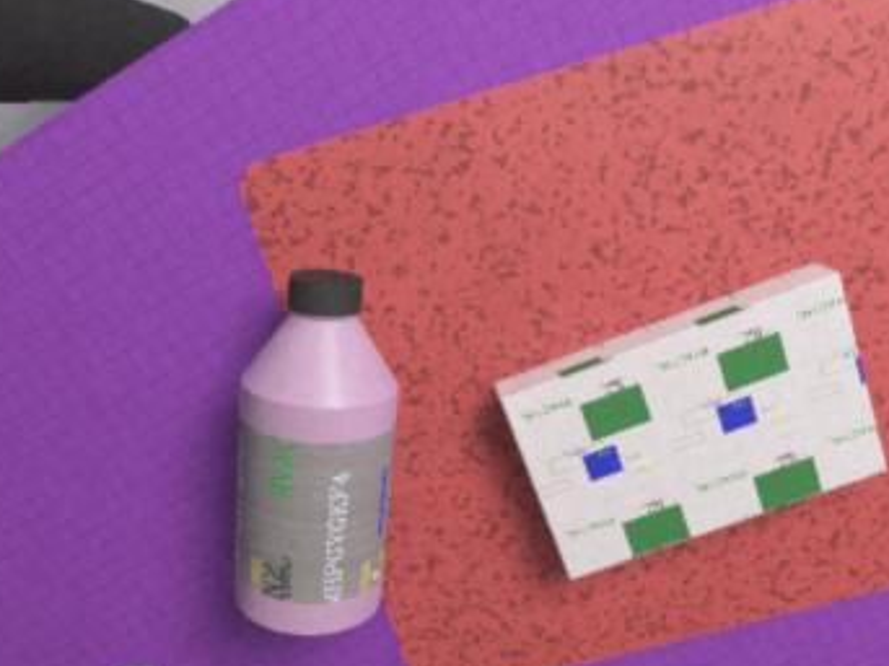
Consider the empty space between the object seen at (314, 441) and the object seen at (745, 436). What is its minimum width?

~45 mm

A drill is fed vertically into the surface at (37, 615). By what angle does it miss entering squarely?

~0°

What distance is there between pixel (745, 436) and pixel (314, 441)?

~188 mm

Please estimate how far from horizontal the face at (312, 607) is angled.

~8°

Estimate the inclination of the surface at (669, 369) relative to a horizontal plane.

~0°

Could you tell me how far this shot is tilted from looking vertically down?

~15°

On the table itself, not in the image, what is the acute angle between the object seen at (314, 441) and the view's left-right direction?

~84°

